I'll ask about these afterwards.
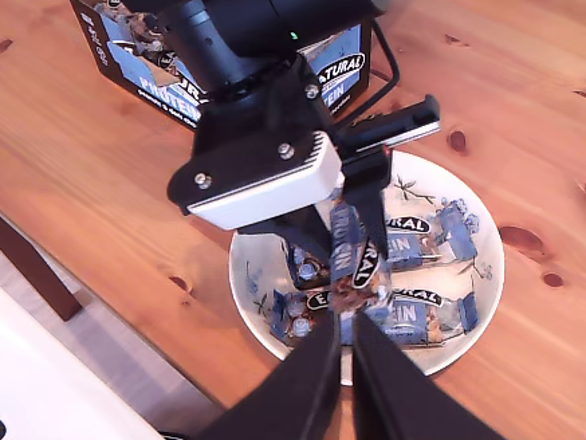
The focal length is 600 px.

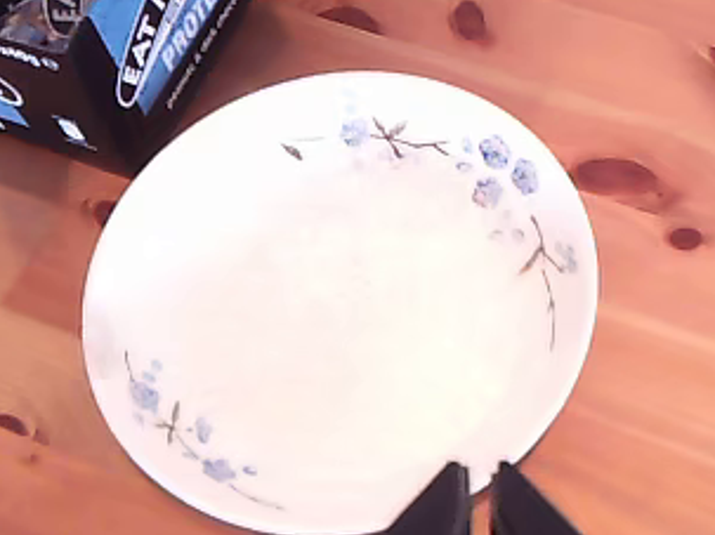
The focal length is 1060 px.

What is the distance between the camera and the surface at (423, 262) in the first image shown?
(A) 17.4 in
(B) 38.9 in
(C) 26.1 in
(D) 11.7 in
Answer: (A)
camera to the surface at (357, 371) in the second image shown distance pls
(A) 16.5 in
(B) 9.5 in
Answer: (A)
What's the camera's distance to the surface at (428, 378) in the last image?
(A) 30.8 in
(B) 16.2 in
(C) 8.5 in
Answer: (B)
